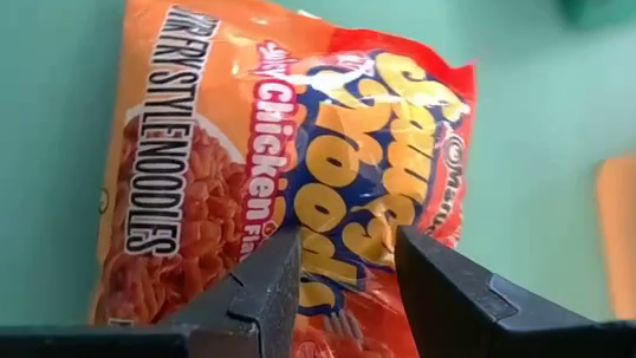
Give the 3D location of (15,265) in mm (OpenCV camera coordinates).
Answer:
(-82, 23, 104)

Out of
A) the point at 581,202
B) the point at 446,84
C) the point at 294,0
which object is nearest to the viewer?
the point at 446,84

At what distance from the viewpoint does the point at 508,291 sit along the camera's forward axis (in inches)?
2.73

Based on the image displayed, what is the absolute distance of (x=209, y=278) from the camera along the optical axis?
0.098 meters

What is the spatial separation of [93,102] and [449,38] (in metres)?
0.149

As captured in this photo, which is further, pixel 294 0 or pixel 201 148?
pixel 294 0

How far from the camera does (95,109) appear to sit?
115mm

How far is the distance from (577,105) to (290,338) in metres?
0.223

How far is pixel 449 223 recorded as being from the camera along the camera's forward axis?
11.2 centimetres

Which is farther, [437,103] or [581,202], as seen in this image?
[581,202]

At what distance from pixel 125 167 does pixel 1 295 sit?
0.163 feet

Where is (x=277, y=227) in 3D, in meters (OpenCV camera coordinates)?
(-0.011, 0.013, 0.102)

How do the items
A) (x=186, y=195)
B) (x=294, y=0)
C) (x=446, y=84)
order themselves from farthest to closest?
(x=294, y=0), (x=446, y=84), (x=186, y=195)

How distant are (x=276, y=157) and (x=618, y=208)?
230 millimetres

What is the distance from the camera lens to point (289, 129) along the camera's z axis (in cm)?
10.3

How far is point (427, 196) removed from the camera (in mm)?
107

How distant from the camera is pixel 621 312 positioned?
0.233 m

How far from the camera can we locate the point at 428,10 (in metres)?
0.176

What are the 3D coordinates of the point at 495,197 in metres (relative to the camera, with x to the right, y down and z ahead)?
(0.087, 0.009, 0.189)

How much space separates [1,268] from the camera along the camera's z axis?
103mm

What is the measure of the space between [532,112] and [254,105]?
0.548ft

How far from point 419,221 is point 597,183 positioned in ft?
0.612
